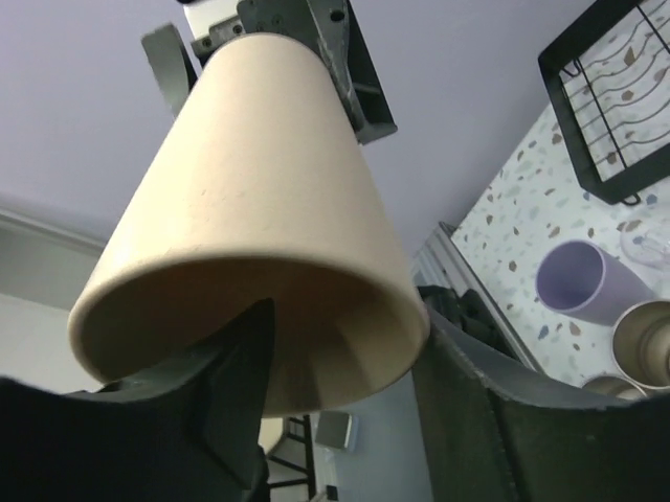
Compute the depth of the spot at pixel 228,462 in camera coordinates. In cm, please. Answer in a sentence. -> I'd estimate 9.2 cm.
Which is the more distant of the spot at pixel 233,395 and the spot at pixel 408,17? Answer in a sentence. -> The spot at pixel 408,17 is further away.
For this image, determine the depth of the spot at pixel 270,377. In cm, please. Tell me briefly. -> Estimated at 15.8 cm.
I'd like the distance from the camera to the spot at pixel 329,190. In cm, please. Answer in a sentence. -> The depth is 10.8 cm.
